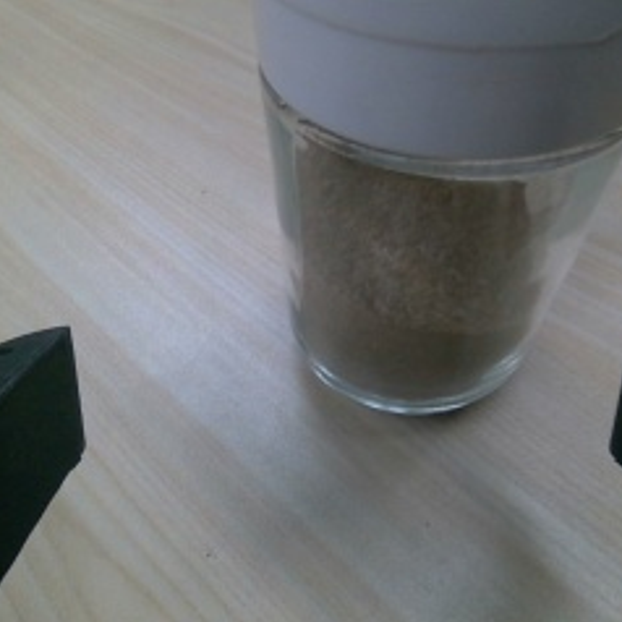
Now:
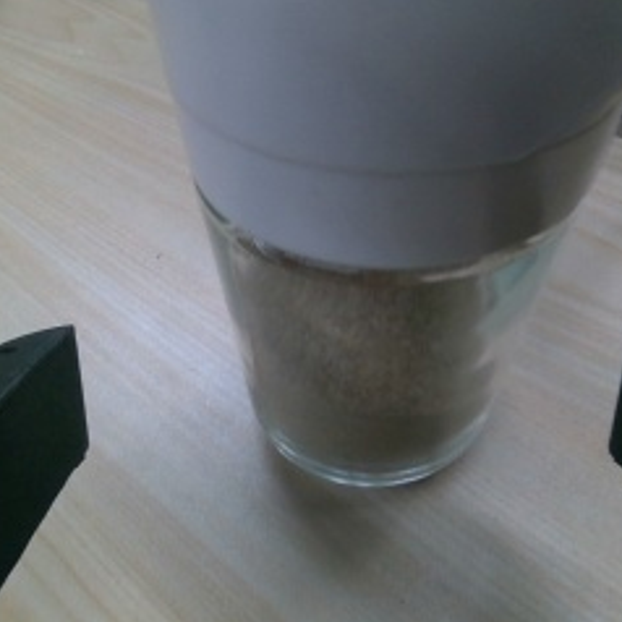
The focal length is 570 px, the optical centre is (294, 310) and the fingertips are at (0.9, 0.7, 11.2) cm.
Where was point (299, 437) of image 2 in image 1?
[339, 357]
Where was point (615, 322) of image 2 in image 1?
out of view
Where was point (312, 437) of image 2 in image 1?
[353, 356]
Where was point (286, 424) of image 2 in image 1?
[328, 343]
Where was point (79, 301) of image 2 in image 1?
[125, 230]
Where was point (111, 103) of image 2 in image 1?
[160, 43]
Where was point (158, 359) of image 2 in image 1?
[199, 287]
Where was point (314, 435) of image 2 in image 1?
[356, 353]
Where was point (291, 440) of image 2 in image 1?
[331, 361]
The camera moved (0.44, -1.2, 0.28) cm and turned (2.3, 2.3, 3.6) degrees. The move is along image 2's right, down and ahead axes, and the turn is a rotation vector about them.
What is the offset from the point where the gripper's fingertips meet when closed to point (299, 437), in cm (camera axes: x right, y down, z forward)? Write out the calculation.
In image 1: (339, 357)
Lens distortion: small
Corrected for the turn = (339, 357) rotated by (-2.3, -2.3, -3.6) degrees = (320, 378)
Disparity in y = 378 − 437 = -59 px
Pixels from centre = 378 − 310 = 68 px
Depth = (focal length × move down − pixels from centre × move ahead) ÷ disparity = (570 × (-1.2) − 68 × 0.28) ÷ (-59) = (-684 − 19.04) ÷ (-59) = -703.04 ÷ (-59) = 11.9 cm
Right of the camera = (x − centre x) × depth ÷ focal length = (299 − 294) × 11.9 ÷ 570 = 0.1 cm
Down from the camera = (y − centre y) × depth ÷ focal length = (437 − 310) × 11.9 ÷ 570 = 2.7 cm
From the fingertips = (right, down, depth) − fingertips = (0.1, 2.7, 11.9) − (0.9, 0.7, 11.2) = (-0.8, 2.0, 0.7) cm
If I closed now, would that point be between the fingertips? no
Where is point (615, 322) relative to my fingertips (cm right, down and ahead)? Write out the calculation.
In image 1: out of view, so can't triangulate
Depth by eye ≈ 16.4 cm
Right of the camera = (x − centre x) × depth ÷ focal length = (615 − 294) × 16.4 ÷ 570 = 9.2 cm
Down from the camera = (y − centre y) × depth ÷ focal length = (322 − 310) × 16.4 ÷ 570 = 0.3 cm
From the fingertips = (right, down, depth) − fingertips = (9.2, 0.3, 16.4) − (0.9, 0.7, 11.2) = (8.3, -0.4, 5.2) cm
If I closed now, would that point be between the fingertips? no
